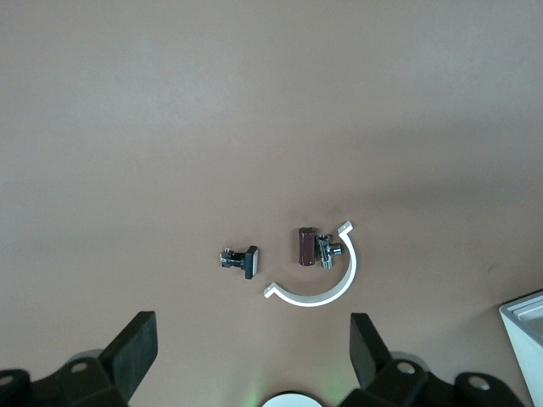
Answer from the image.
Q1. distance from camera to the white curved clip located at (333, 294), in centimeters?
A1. 58.5 centimetres

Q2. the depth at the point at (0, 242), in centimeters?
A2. 59.9 centimetres

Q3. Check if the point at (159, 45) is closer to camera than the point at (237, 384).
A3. Yes

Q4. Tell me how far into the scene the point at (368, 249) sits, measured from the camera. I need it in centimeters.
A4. 57.9 centimetres

